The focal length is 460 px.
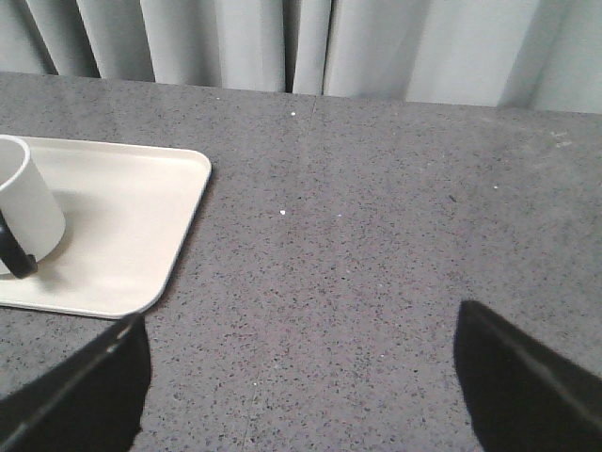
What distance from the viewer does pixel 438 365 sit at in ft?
1.172

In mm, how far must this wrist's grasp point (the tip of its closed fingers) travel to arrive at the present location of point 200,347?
273

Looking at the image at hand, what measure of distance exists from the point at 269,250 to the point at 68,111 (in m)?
0.358

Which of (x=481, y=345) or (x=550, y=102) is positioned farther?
(x=550, y=102)

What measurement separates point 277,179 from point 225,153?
0.077 meters

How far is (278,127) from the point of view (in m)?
0.583

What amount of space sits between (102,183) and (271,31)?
11.06 inches

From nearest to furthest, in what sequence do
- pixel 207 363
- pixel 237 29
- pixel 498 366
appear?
pixel 498 366
pixel 207 363
pixel 237 29

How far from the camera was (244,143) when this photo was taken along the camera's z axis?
55.9 cm

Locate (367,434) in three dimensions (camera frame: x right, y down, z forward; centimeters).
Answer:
(4.8, 15.1, 32.2)

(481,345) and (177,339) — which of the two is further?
(177,339)

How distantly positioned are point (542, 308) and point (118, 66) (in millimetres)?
611

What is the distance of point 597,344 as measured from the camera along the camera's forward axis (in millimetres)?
371

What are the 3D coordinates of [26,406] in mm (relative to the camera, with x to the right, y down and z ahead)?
(-43, 30, 74)

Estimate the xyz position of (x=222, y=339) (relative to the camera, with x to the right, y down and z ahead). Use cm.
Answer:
(-6.1, 10.0, 37.2)

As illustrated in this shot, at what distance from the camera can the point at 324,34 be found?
58.6cm

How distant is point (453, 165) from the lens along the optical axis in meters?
0.532

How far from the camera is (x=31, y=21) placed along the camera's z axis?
63.8cm

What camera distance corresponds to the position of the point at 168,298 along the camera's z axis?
40.0cm

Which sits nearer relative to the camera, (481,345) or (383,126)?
(481,345)

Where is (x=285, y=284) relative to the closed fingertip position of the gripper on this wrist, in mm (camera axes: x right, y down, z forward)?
(-14, 30, 295)

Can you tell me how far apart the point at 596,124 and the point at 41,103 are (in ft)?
2.355

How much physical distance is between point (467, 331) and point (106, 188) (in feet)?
1.516

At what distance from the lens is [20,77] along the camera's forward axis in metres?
0.663

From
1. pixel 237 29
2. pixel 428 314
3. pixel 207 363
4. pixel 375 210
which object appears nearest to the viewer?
pixel 207 363

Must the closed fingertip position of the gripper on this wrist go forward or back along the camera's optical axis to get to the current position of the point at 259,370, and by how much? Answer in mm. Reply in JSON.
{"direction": "forward", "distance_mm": 238}

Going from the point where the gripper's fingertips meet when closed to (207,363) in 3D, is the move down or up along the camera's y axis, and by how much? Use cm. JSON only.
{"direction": "down", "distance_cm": 8.2}
